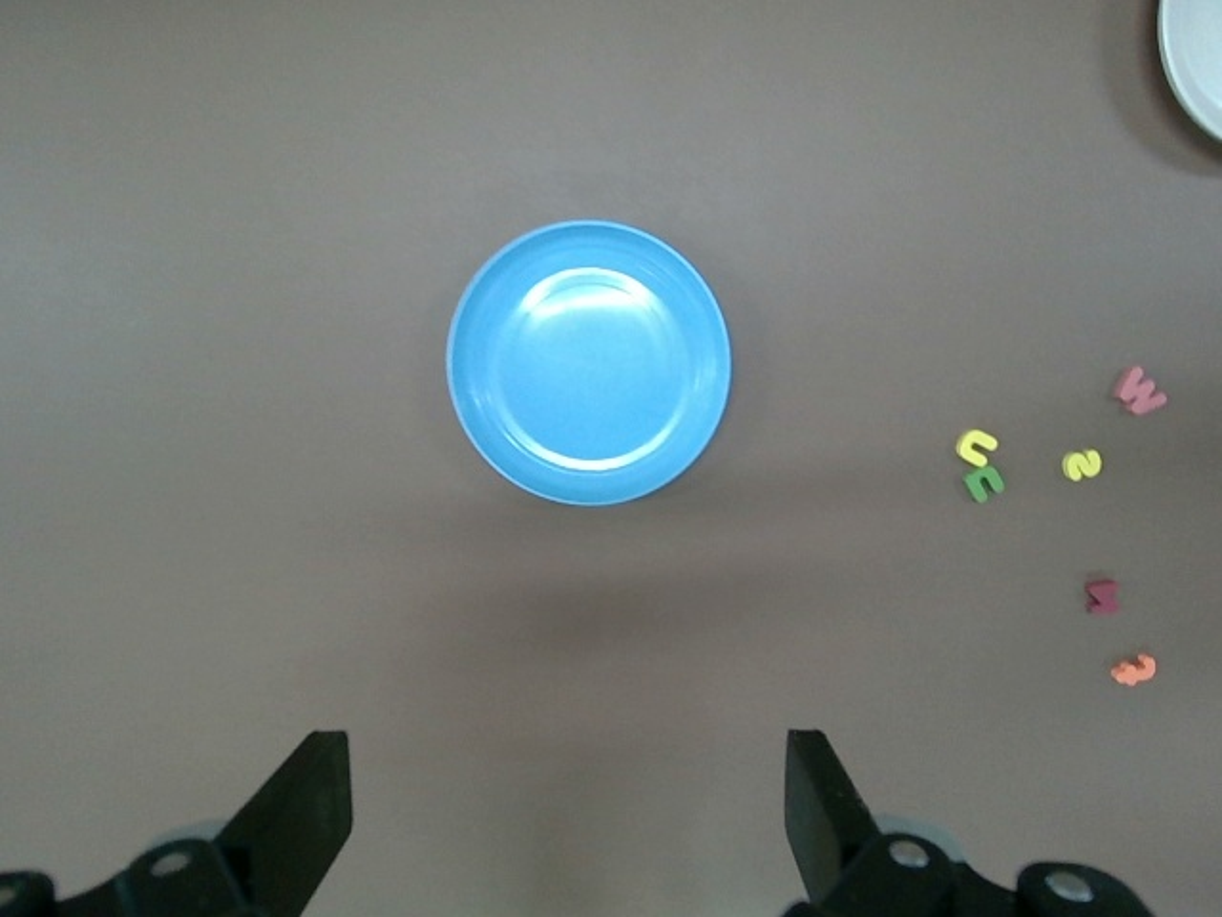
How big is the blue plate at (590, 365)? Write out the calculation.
Real size ≈ 20.0 cm
Edges: (445, 362), (732, 362)
Size in the image = 732 − 445 = 287 px
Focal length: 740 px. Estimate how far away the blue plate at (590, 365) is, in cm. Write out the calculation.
Depth = focal length × real size / size in the image = 740 × 20.0 / 287 = 51.6 cm
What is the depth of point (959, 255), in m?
0.52
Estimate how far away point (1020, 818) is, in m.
0.60
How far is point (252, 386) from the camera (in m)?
0.55
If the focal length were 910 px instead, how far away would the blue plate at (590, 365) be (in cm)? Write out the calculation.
Depth = focal length × real size / size in the image = 910 × 20.0 / 287 = 63.4 cm
